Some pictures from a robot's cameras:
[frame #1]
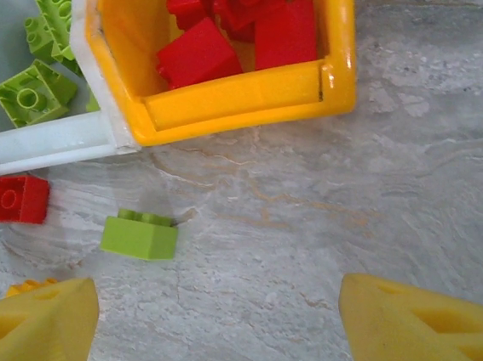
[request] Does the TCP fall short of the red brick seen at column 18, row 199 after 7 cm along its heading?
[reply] Yes.
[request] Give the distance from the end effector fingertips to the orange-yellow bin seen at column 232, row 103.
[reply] 10.2 cm.
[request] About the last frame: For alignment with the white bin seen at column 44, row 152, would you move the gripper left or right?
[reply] Left.
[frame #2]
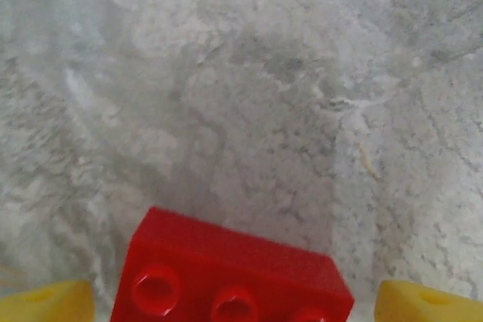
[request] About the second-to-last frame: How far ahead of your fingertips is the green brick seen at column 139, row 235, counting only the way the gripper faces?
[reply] 7.6 cm.
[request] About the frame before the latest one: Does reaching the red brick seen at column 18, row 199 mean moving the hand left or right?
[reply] Left.
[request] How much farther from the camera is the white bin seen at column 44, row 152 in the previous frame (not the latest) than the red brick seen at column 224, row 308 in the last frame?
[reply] 13.5 cm.
